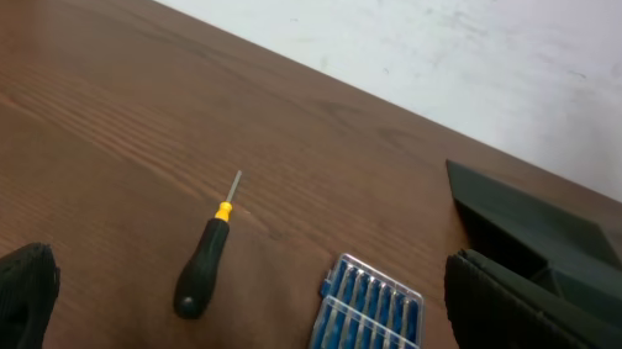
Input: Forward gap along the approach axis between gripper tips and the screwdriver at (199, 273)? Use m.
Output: 0.120
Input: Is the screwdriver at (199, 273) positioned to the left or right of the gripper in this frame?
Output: left
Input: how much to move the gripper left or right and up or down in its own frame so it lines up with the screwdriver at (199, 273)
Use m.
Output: left: 0.035, down: 0.126
